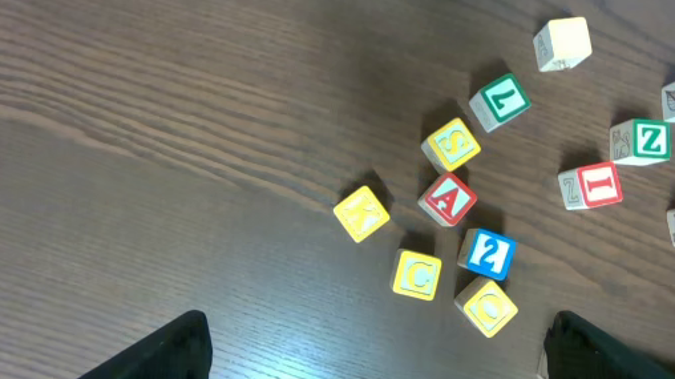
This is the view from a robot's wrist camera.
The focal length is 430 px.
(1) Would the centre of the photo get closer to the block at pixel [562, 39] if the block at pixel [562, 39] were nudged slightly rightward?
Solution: no
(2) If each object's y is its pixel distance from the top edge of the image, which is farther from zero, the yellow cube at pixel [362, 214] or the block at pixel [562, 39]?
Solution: the yellow cube
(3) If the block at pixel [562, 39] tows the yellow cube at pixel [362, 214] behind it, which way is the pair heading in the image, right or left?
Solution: right
